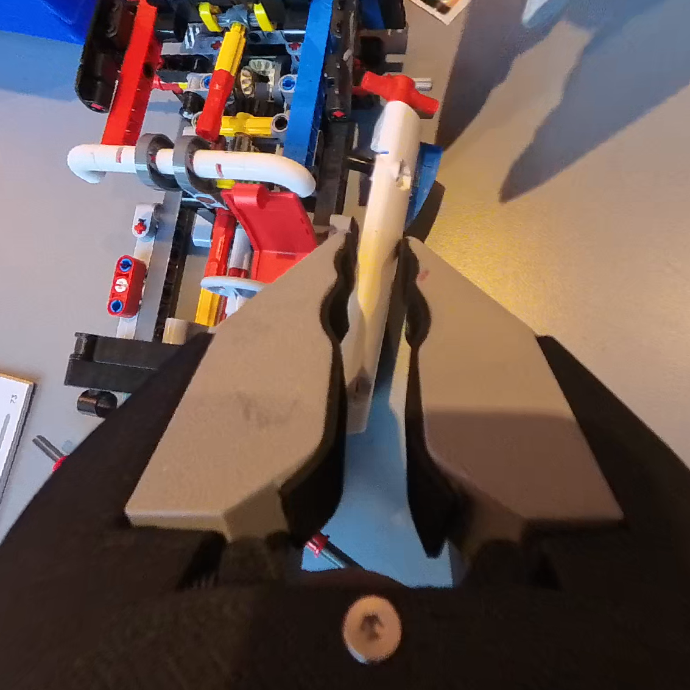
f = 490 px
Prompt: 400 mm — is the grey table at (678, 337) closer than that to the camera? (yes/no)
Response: Yes

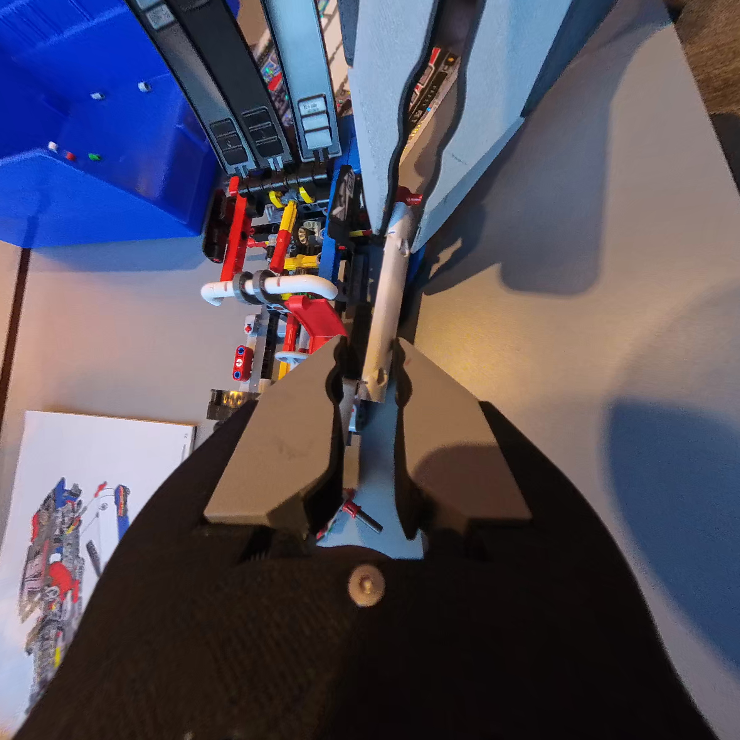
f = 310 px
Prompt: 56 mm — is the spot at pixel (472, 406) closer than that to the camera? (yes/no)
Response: No

